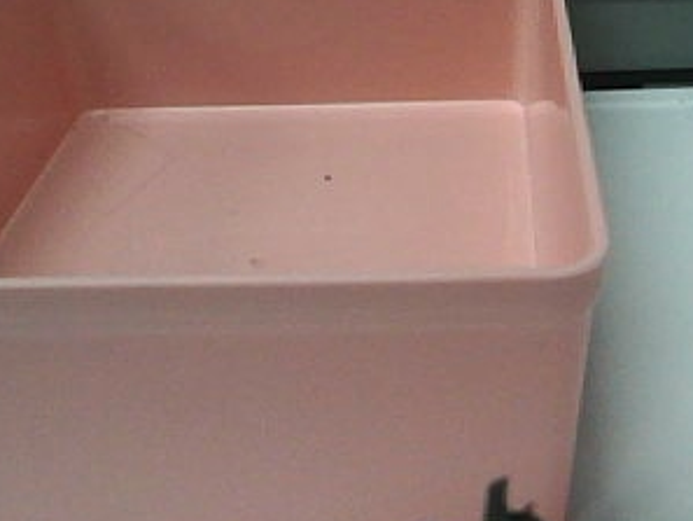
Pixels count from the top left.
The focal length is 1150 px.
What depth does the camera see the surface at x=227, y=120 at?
567 mm
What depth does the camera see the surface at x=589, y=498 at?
334 mm
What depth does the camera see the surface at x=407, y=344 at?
268 mm
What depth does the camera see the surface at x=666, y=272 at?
433 mm
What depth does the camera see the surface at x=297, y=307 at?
263 mm
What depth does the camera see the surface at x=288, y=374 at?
277 mm
